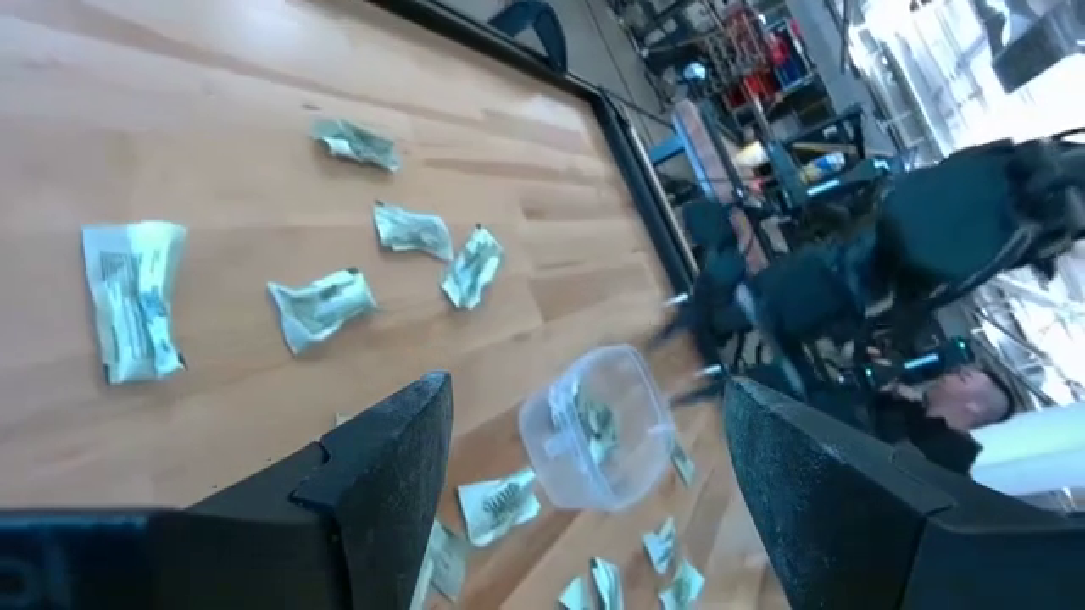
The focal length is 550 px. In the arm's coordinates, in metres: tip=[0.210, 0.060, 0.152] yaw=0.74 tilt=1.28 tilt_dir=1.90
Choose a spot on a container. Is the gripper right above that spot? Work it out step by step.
Container: pixel (616, 465)
Where the gripper would land: (187, 559)
Offset right in the image: about 0.260 m
Offset up in the image: about 0.130 m
Image right, in the arm's axes = (cos(yaw), sin(yaw)) = (cos(0.74), sin(0.74)) = (0.738, 0.674)
Image up, in the arm's axes = (-sin(yaw), cos(yaw)) = (-0.674, 0.738)
Move = offset right * image right + offset up * image up = 0.260 * (0.738, 0.674) + 0.130 * (-0.674, 0.738) = (0.104, 0.271) m
New position = tip + move = (0.210, 0.060) + (0.104, 0.271) = (0.314, 0.331) m
Length of the move = sqrt(0.104^2 + 0.271^2) = 0.290 m
Lined up (within 0.02 m)? 0.290 >= 0.02, so no
